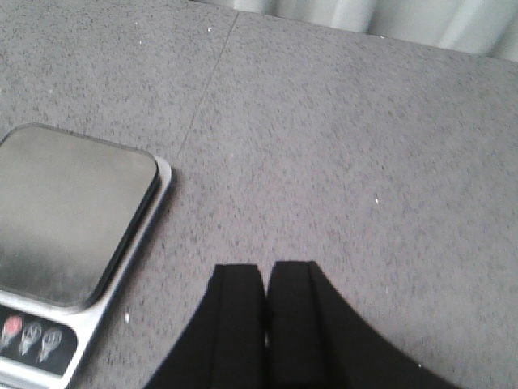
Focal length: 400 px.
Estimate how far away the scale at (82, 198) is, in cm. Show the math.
True span ≈ 17.2 cm
Edge pixels: (85, 137), (85, 351)
Apparent span = 351 - 137 = 214 px
Depth = focal length · true span / apparent span = 400 · 17.2 / 214 = 32.1 cm
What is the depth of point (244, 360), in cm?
7.2
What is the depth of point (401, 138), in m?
0.421
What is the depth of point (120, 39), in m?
0.475
